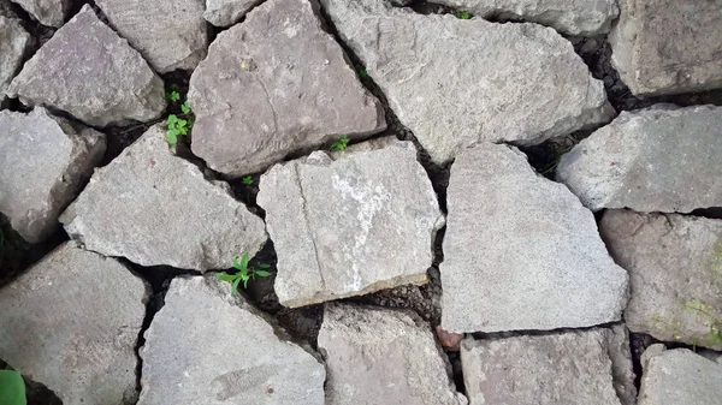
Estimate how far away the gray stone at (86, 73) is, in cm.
61.2
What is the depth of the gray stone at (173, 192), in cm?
62.0
